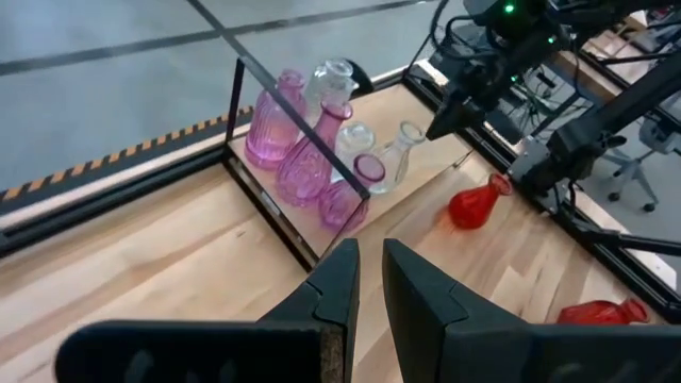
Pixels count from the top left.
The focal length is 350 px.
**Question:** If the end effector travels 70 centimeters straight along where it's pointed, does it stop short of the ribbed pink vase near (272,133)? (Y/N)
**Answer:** N.

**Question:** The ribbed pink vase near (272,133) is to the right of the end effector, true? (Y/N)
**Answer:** N.

